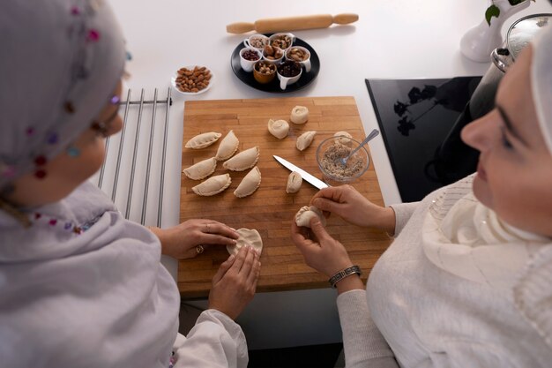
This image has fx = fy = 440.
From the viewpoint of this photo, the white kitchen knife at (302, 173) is 44 in away.
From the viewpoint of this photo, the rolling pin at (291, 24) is 55 in away.
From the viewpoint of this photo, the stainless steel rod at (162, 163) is 44 in away.
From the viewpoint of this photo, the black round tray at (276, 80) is 50 in away.
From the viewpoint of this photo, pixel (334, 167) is 44 in away.
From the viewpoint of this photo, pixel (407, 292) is 32 in away.
